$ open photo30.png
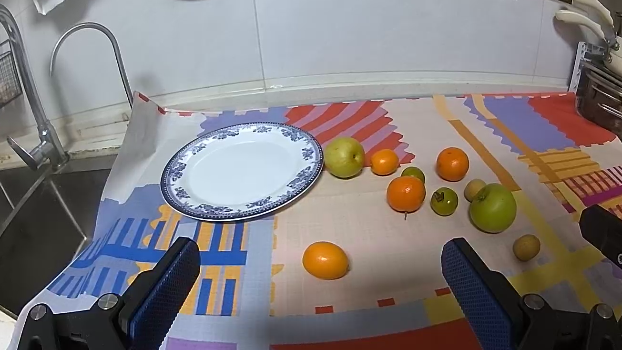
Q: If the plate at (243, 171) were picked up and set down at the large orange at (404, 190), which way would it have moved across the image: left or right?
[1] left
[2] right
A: [2]
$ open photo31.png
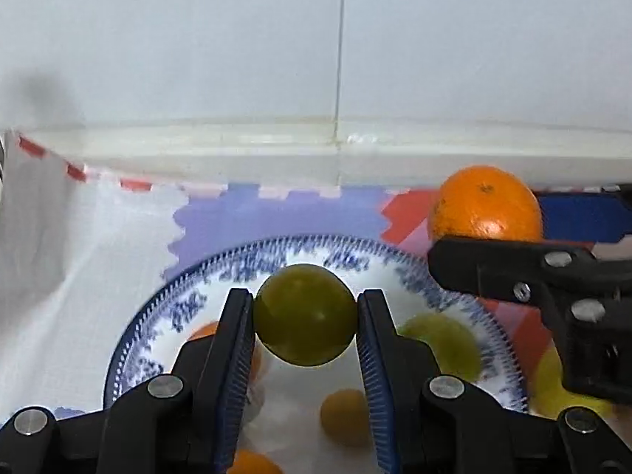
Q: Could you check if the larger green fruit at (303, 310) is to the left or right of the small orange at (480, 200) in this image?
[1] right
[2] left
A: [2]
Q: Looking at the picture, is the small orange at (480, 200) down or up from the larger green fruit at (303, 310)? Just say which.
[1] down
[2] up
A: [2]
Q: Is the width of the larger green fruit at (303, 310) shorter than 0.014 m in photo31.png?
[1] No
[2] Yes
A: [1]
